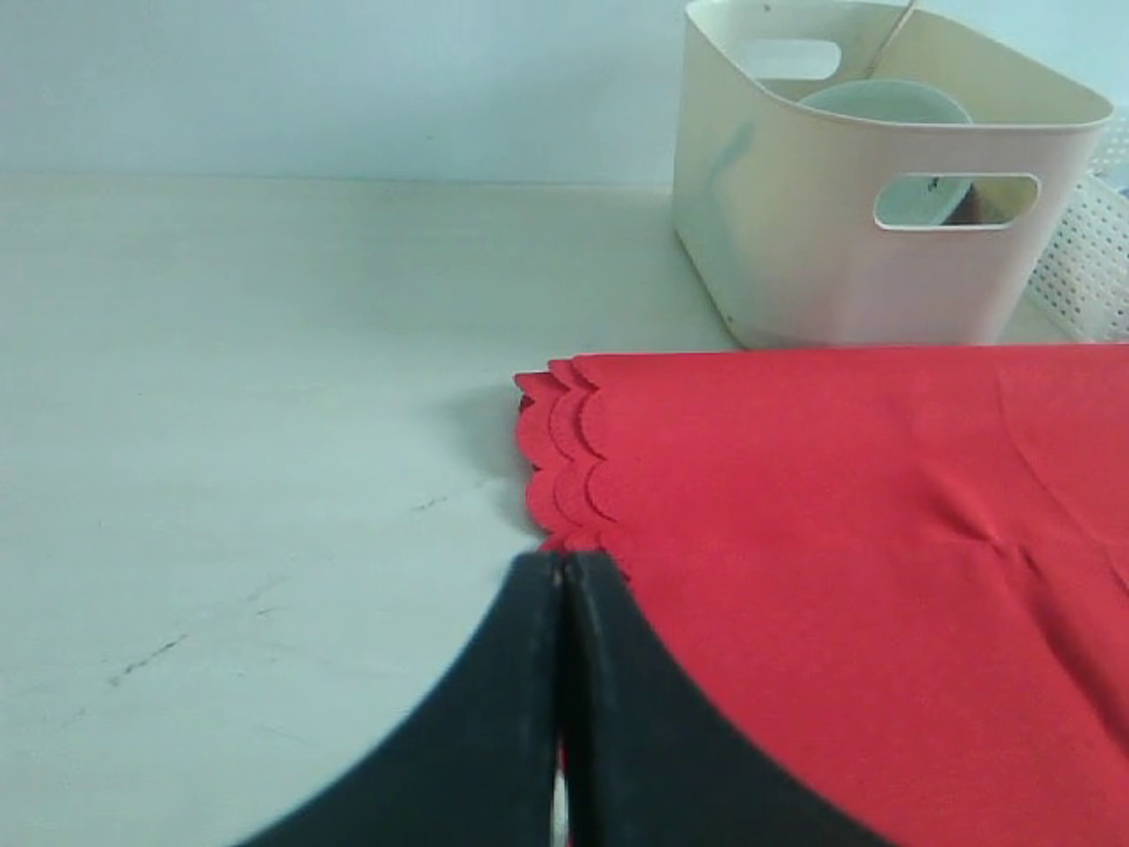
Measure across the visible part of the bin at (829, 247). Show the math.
Physical size: about 23.1 cm
Opposite edges: (674, 173), (1084, 173)
Apparent size = 1084 - 674 = 410 px
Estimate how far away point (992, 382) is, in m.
0.447
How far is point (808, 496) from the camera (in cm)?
38.3
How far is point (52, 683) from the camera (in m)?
0.299
